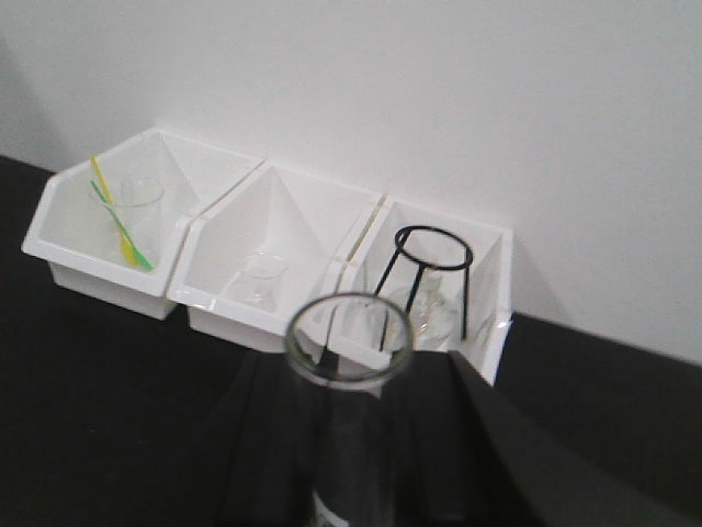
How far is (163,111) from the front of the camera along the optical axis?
27.54 inches

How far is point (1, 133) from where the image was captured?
31.07 inches

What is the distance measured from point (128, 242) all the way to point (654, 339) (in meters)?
0.638

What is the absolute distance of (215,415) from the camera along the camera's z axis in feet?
0.304

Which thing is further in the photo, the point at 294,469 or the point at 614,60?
the point at 614,60

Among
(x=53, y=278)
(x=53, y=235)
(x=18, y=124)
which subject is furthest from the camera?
(x=18, y=124)

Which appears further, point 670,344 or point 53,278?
point 670,344

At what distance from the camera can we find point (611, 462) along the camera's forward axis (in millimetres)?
524

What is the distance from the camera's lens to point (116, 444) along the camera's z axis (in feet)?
1.468

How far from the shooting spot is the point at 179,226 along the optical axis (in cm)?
53.0

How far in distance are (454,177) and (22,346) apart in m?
0.482

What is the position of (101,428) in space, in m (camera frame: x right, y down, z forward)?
(-0.208, 0.154, 0.457)

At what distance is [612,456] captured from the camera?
0.530 meters

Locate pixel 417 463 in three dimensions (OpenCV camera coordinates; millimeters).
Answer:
(10, 34, 85)

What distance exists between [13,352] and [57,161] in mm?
372

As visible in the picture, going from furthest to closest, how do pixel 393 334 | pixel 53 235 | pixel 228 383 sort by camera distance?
pixel 53 235
pixel 228 383
pixel 393 334

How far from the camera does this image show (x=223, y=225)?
0.580m

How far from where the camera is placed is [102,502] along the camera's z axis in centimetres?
40.5

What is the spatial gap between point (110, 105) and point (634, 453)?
734 millimetres

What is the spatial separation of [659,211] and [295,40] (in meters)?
0.443

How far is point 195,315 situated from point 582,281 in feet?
1.486

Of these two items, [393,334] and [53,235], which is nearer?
[393,334]

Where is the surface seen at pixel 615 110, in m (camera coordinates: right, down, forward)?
(0.272, -0.138, 0.558)
